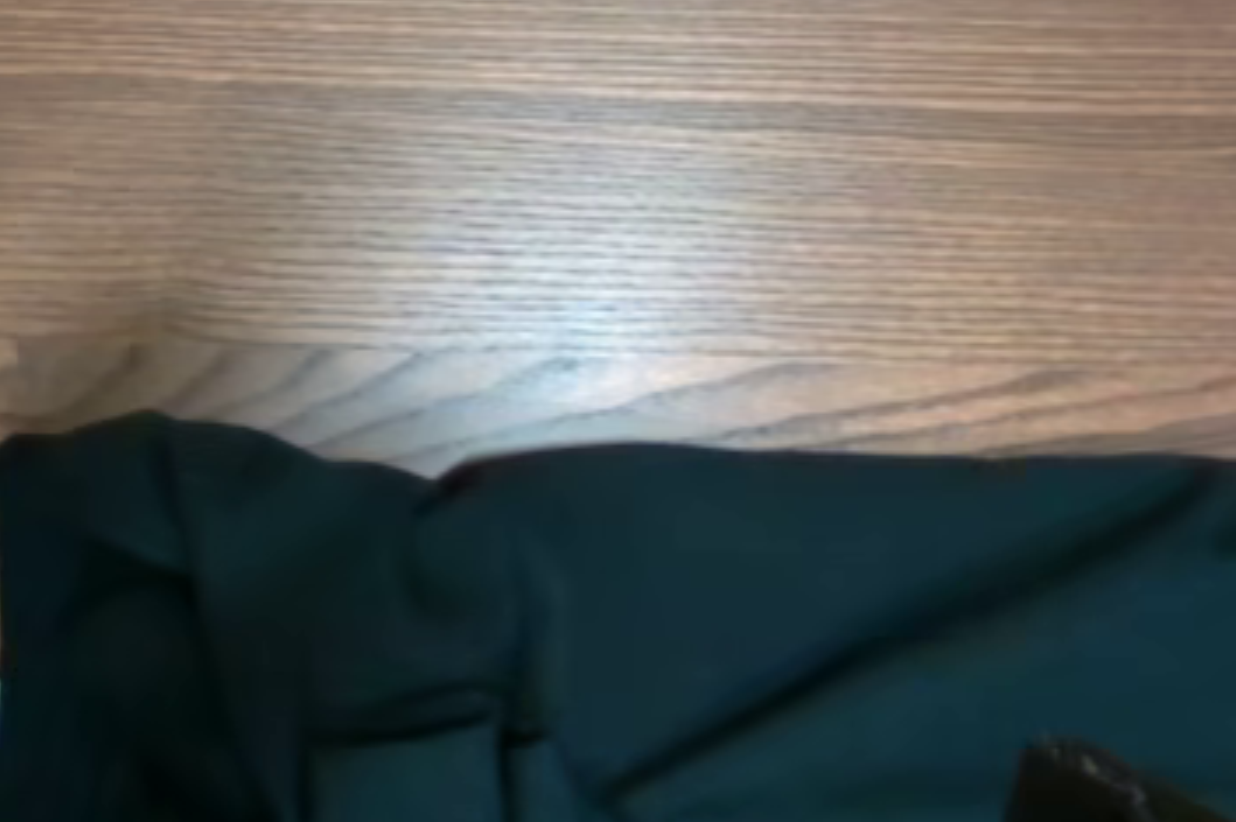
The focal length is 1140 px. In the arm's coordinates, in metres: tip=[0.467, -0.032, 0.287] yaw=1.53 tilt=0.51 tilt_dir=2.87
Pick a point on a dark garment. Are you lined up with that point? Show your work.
Dark garment: at (540, 725)
Where the gripper would land: (354, 510)
Gap right in the picture ≈ 0.063 m
Gap up in the picture ≈ -0.071 m
Picture right, in the arm's axes = (cos(yaw), sin(yaw)) = (cos(1.53), sin(1.53)) = (0.041, 0.999)
Picture up, in the arm's axes = (-sin(yaw), cos(yaw)) = (-0.999, 0.041)
Move = gap right · picture right + gap up · picture up = 0.063 · (0.041, 0.999) + (-0.071) · (-0.999, 0.041) = (0.074, 0.060) m
Target = tip + move = (0.467, -0.032) + (0.074, 0.060) = (0.541, 0.028) m
Distance to move = √(0.074² + 0.060²) = 0.095 m
Lined up (within 0.02 m)? 0.095 ≥ 0.02, so no
